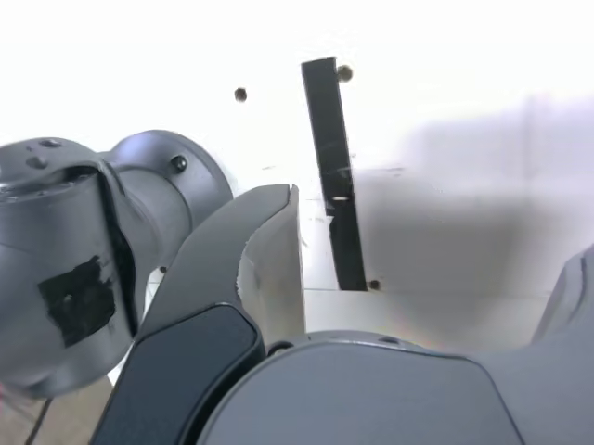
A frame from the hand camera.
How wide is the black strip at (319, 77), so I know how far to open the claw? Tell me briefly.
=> About 0.7 inches.
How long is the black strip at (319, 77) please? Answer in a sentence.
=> It comes to about 5.9 inches.
